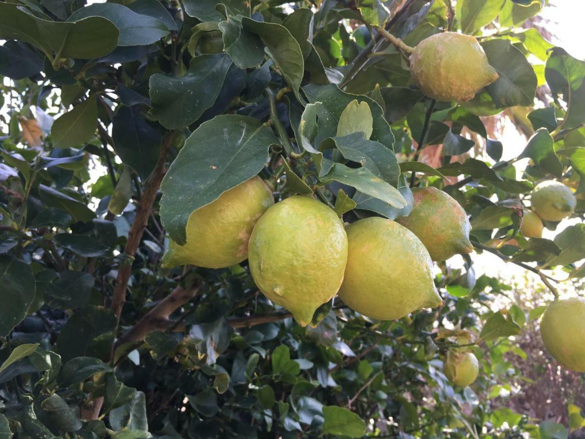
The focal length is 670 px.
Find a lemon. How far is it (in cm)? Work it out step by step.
Pixel: (299, 254)
Opposite edges: (298, 195), (301, 325)
Apparent span = √((301 - 298)² + (325 - 195)²) = 130 px
Real span ≈ 8.8 cm
Depth = focal length × real span / apparent span = 670 × 8.8 / 130 = 45.4 cm
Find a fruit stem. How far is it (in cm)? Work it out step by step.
Pixel: (395, 40)
Opposite edges: (375, 27), (412, 52)
Apparent span = √((412 - 375)² + (52 - 27)²) = 45 px
Real span ≈ 4.3 cm
Depth = focal length × real span / apparent span = 670 × 4.3 / 45 = 64.0 cm
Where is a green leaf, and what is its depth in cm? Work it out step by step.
Pixel: (211, 167)
Opposite edges: (161, 219), (258, 120)
Apparent span = √((258 - 161)² + (219 - 120)²) = 139 px
Real span ≈ 9.5 cm
Depth = focal length × real span / apparent span = 670 × 9.5 / 139 = 45.8 cm
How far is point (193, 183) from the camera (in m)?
0.450
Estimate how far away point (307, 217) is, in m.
0.450
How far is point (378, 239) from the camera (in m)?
0.483
